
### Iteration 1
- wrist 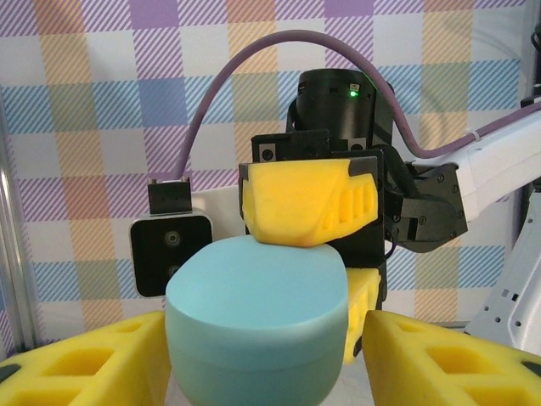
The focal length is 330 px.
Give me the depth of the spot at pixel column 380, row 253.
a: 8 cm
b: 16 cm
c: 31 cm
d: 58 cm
b

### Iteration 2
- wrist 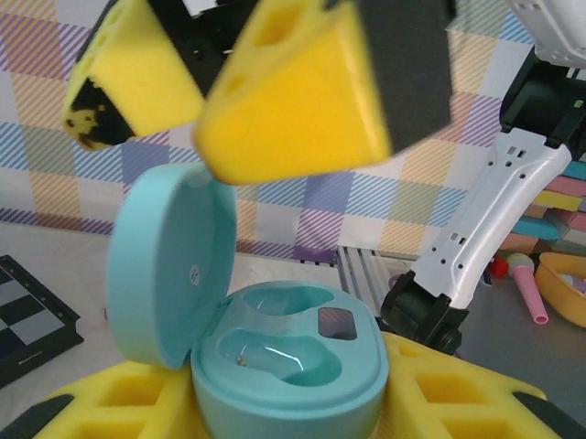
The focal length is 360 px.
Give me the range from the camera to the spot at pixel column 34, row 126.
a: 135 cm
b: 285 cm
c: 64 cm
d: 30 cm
c
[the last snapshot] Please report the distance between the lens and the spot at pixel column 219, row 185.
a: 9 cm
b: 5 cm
a
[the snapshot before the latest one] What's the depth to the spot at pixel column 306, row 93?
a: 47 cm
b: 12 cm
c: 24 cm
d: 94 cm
c
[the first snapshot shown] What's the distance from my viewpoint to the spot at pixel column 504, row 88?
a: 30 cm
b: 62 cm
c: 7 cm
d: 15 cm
b
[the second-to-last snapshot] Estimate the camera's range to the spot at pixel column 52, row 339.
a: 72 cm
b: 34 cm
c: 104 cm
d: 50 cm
a
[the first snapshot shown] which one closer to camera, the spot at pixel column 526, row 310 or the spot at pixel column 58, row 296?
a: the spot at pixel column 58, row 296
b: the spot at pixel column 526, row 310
b
